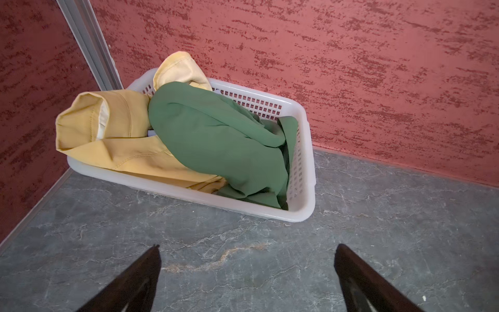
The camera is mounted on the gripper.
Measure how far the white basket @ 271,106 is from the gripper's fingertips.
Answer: 346 millimetres
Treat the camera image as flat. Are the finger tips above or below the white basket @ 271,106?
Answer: below
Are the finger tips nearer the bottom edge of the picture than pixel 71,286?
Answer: no
